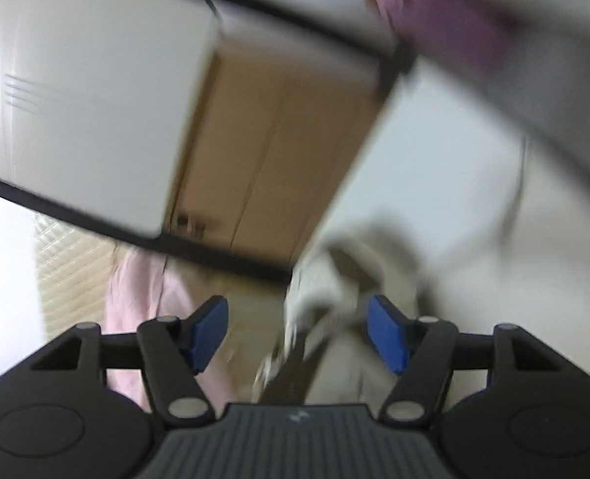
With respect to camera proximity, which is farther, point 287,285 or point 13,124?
point 287,285

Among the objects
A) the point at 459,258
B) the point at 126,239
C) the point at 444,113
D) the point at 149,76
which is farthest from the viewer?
the point at 126,239

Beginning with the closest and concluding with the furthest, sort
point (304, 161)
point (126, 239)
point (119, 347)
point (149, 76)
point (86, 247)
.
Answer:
point (119, 347)
point (149, 76)
point (126, 239)
point (304, 161)
point (86, 247)

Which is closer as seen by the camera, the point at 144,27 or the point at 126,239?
the point at 144,27

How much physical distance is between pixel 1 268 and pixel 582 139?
1.97 metres

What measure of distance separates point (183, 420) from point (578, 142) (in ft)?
2.27

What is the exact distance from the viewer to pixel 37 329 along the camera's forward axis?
1.44 metres

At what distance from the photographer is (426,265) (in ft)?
0.79

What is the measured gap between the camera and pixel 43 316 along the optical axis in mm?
1294

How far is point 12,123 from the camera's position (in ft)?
1.06

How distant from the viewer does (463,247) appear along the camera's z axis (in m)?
0.21

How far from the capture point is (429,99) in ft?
0.89

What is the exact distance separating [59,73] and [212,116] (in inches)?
14.54

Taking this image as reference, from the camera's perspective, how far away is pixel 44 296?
1226 mm

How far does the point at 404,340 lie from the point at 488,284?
121 mm

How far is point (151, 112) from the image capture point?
13.00 inches

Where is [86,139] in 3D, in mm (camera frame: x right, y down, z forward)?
(-230, -106, 347)

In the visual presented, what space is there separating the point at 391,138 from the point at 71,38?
32.7 cm

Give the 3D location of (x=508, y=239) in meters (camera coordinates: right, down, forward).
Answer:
(0.117, 0.002, 0.178)

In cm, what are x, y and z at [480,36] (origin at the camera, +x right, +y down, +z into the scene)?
(39.9, -42.8, 62.4)

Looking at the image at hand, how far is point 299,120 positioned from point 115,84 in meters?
0.42

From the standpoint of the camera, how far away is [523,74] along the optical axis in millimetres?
610

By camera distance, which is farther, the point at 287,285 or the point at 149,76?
the point at 287,285
